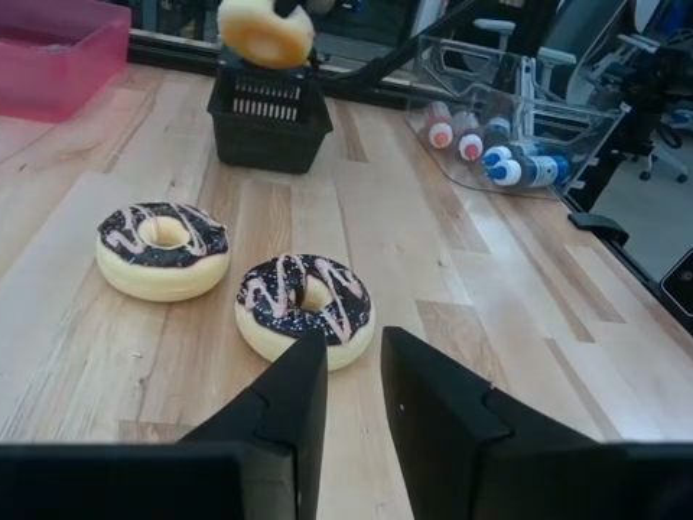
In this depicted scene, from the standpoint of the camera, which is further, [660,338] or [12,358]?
[660,338]

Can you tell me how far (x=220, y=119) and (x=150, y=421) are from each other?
27.5 cm

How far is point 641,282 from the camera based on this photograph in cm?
44.0

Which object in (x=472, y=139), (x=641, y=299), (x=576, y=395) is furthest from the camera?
(x=472, y=139)

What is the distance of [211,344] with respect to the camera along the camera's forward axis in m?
0.262

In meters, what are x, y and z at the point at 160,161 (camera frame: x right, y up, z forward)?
(-0.172, 0.092, 0.422)

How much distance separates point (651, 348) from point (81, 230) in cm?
42.4

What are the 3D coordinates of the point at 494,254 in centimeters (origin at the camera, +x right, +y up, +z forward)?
(13.0, 0.5, 42.1)

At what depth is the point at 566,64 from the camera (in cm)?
215.4

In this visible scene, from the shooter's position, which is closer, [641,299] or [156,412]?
[156,412]

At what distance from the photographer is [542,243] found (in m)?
0.460

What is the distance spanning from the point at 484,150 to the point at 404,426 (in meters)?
0.508

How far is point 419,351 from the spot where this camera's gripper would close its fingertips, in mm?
22

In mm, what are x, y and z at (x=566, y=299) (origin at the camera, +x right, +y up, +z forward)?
(177, -32, 387)

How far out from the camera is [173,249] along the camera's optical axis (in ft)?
0.902

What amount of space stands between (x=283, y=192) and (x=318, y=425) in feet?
1.191

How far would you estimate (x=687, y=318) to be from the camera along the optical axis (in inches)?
15.32

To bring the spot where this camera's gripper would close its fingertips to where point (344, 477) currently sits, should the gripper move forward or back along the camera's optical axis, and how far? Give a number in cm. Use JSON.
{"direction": "forward", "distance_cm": 10.7}

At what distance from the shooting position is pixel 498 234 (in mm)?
455

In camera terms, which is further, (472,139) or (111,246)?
(472,139)

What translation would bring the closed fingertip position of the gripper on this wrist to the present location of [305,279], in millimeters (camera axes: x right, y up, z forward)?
(-28, 8, 175)

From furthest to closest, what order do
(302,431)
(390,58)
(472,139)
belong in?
1. (390,58)
2. (472,139)
3. (302,431)

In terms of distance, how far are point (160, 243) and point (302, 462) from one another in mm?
260

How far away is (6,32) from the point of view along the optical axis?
58.7cm

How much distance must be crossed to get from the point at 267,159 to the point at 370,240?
0.430ft

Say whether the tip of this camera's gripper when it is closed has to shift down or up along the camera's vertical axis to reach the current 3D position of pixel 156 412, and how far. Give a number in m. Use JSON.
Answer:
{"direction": "down", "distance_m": 0.054}

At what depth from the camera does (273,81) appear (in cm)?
54.0
